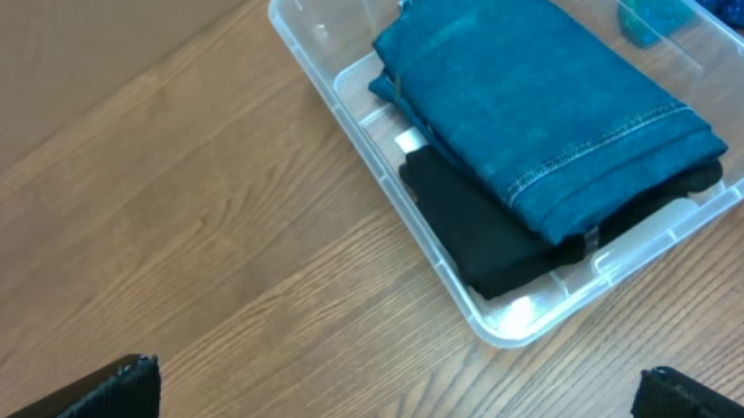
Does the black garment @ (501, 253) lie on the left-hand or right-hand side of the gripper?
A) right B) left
A) right
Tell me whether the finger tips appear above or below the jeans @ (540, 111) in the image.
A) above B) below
B) below
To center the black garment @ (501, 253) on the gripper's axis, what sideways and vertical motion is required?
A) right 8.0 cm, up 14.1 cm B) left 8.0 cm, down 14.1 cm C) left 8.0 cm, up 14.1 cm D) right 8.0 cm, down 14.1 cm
D) right 8.0 cm, down 14.1 cm
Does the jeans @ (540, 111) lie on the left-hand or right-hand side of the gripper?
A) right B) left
A) right
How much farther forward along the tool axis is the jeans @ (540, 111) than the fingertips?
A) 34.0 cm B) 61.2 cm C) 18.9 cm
A) 34.0 cm
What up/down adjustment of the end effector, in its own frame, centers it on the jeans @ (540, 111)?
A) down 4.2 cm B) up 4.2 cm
A) down 4.2 cm
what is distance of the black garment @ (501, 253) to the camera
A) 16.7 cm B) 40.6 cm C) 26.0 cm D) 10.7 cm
B) 40.6 cm
